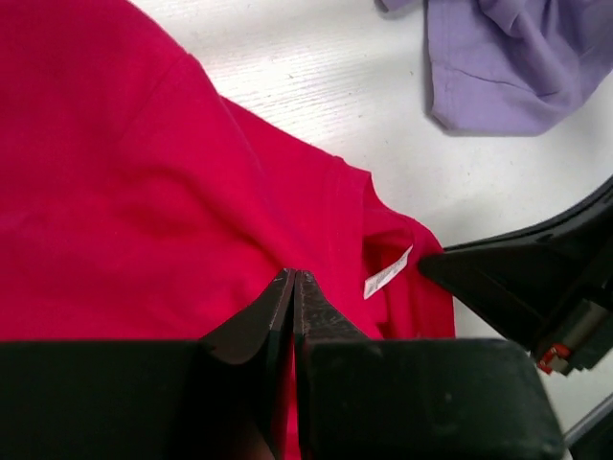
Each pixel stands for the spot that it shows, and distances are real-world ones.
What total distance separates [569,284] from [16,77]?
0.299 m

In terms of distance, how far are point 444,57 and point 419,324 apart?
0.210m

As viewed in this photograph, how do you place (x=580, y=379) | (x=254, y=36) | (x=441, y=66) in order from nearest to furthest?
(x=254, y=36) < (x=441, y=66) < (x=580, y=379)

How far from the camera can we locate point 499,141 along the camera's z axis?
32.4 centimetres

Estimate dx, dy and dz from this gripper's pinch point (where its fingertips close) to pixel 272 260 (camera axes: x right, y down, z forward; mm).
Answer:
(-15, -2, 64)

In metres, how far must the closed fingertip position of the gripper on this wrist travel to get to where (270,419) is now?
0.074

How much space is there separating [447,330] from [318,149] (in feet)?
0.490

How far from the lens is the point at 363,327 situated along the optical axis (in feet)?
0.789

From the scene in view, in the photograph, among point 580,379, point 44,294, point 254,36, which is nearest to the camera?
point 44,294

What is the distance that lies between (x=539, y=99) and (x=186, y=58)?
0.978ft

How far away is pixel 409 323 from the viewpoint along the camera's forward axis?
253 millimetres

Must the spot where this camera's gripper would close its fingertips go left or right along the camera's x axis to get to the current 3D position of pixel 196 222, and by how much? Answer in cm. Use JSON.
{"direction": "left", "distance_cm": 5.4}

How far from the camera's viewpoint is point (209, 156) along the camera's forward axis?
198 millimetres

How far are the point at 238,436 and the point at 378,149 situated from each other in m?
0.249

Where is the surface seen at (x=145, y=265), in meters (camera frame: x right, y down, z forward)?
(-0.084, 0.016, 0.191)

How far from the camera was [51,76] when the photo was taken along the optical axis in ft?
0.613

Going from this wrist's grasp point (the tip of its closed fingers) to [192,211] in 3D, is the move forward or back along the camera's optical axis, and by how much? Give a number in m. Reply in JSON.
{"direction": "forward", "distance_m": 0.047}

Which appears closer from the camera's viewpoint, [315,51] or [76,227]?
[76,227]

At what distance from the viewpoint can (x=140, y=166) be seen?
0.614 feet

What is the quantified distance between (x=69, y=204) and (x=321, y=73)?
0.592 ft

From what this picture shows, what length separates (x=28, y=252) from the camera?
0.572 feet

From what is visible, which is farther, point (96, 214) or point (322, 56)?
point (322, 56)

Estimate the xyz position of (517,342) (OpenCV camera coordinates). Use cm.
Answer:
(12.0, 6.2, 21.4)

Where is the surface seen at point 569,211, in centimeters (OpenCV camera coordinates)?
(14.7, -1.4, 20.9)

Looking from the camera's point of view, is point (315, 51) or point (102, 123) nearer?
point (102, 123)

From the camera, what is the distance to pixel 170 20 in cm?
22.8

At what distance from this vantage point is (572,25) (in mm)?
337
